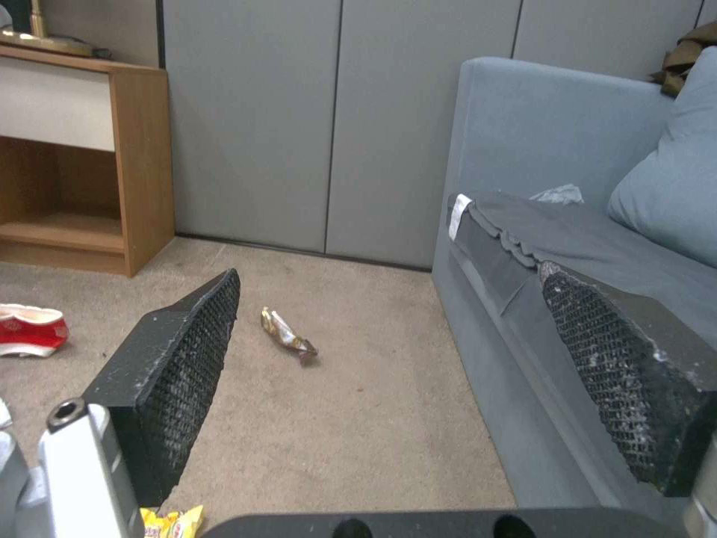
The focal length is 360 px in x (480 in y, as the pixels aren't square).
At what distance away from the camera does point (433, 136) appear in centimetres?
114.0

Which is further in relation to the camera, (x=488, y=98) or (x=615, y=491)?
(x=488, y=98)

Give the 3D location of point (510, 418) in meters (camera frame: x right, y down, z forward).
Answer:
(0.232, 0.172, 0.558)

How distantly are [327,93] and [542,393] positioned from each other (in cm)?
89.6

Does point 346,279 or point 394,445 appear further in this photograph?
point 346,279

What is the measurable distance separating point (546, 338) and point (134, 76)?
1.008 meters

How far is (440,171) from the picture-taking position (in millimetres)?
1186

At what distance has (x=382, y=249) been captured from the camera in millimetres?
1320

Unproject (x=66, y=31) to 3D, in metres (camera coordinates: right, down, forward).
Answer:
(-0.860, -0.522, 1.059)

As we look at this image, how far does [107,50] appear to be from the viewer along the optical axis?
1066 mm

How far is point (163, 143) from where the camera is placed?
3.667 feet

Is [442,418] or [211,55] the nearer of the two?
[442,418]

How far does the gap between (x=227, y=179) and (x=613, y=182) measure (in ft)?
3.803

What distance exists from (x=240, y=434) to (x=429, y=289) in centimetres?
76.9

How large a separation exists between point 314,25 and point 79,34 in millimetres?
696

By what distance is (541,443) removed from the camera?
18.57 inches

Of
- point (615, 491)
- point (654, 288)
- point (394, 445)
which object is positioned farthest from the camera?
point (394, 445)

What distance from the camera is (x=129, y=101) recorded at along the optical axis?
0.893 meters

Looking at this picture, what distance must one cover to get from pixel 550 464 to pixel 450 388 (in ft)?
1.332

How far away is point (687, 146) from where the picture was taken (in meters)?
0.754

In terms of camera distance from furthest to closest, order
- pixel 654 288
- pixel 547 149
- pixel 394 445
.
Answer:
pixel 547 149
pixel 394 445
pixel 654 288

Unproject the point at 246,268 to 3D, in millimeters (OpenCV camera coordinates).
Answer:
(-367, 0, 1177)

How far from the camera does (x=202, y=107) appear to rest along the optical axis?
3.735 ft
